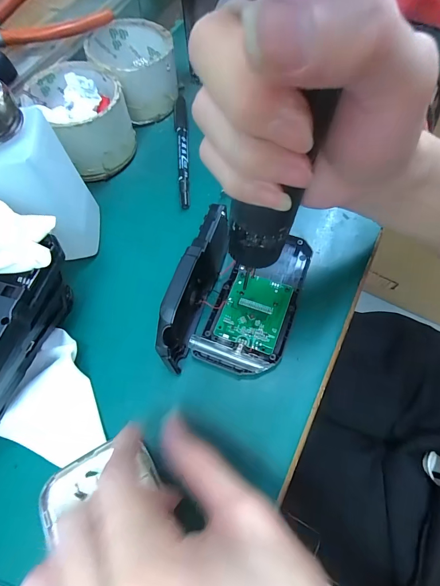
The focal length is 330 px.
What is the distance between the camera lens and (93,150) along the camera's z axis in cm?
28.2

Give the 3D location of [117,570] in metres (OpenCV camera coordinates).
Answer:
(-0.033, 0.088, 0.104)

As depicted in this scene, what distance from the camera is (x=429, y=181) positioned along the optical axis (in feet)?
0.576

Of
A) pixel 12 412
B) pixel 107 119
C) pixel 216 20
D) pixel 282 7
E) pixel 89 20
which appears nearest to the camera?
pixel 282 7

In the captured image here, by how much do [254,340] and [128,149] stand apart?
21.4 cm

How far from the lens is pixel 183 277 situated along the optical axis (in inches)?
7.81

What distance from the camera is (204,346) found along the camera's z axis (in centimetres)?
23.0

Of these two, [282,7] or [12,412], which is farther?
[12,412]

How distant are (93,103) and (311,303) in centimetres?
25.5

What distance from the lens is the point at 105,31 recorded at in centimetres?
32.0

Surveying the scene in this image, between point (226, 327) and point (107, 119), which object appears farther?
point (107, 119)

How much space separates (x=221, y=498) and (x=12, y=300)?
14.6cm

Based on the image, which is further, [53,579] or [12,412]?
[12,412]

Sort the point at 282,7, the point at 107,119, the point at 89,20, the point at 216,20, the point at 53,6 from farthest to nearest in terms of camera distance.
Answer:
1. the point at 53,6
2. the point at 89,20
3. the point at 107,119
4. the point at 216,20
5. the point at 282,7

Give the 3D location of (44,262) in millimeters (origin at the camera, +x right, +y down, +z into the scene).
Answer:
(-102, -18, 191)

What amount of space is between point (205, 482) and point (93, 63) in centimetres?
33.7

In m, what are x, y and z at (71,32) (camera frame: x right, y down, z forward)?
(-0.134, -0.236, 0.297)

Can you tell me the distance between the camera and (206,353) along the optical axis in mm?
229

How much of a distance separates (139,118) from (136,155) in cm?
4.1

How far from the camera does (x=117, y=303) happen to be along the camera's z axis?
0.264 metres

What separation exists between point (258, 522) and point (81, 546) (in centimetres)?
7.0

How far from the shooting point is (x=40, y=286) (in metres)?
0.191

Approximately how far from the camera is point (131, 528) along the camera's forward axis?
0.368 ft
